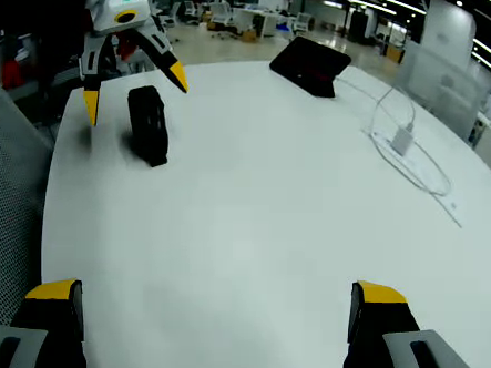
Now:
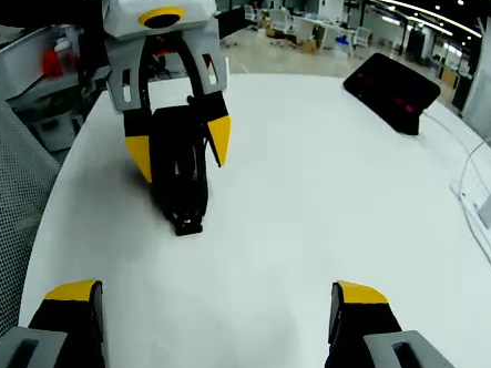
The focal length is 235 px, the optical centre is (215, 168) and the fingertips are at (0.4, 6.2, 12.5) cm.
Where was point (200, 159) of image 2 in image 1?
[161, 115]
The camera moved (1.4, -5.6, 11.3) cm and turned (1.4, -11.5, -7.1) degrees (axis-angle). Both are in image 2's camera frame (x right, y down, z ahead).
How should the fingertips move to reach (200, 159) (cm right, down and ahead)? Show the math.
Match in image 1: (161, 115)
Lens distortion: too large to triangulate
Depth ~ 19.1 cm
Right of the camera = (x - centre x) * depth / focal length = (200 - 215) * 19.1 / 235 = -1.2 cm
Down from the camera = (y - centre y) * depth / focal length = (159 - 168) * 19.1 / 235 = -0.7 cm
Offset = (right, down, depth) - fingertips = (-1.2, -0.7, 19.1) - (0.4, 6.2, 12.5) = (-1.6, -6.9, 6.6) cm
Would closing now pinch that exact spot? no
